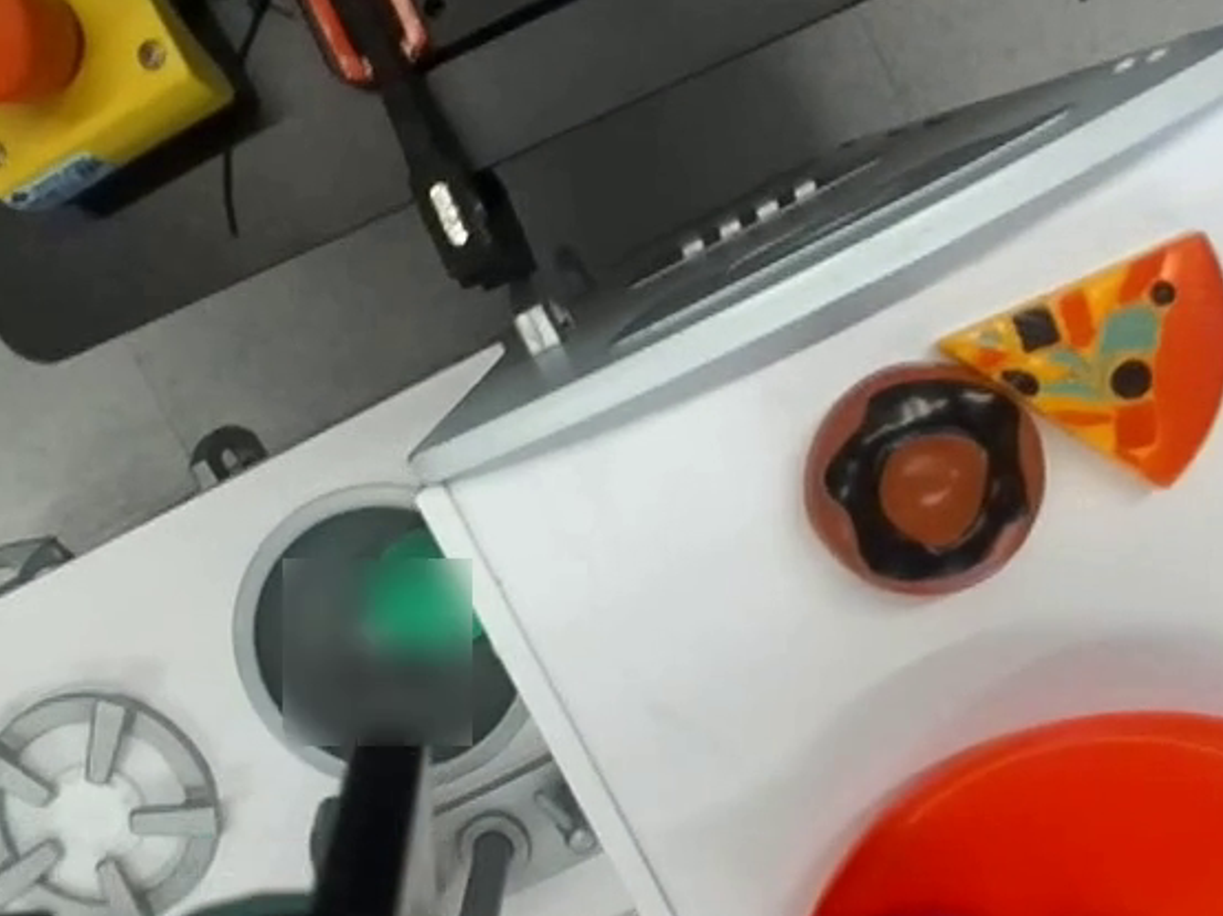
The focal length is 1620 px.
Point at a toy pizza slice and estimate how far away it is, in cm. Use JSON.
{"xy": [1111, 352], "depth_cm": 40.2}
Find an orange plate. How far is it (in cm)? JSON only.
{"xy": [1111, 826], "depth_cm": 44.7}
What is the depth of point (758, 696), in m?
0.449
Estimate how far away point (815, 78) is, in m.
1.113
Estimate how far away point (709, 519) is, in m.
0.438
